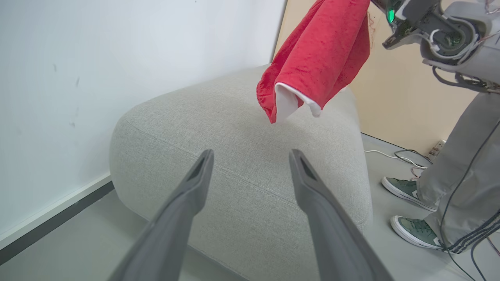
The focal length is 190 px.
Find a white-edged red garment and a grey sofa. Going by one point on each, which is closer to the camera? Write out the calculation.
White-edged red garment: at (316, 58), depth ≈ 23.1 cm
Grey sofa: at (242, 156), depth ≈ 33.8 cm
Comparison: 23.1 < 33.8
Closer to the camera: white-edged red garment
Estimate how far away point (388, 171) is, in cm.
113.7
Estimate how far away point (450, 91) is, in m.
1.19
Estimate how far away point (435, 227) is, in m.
0.67
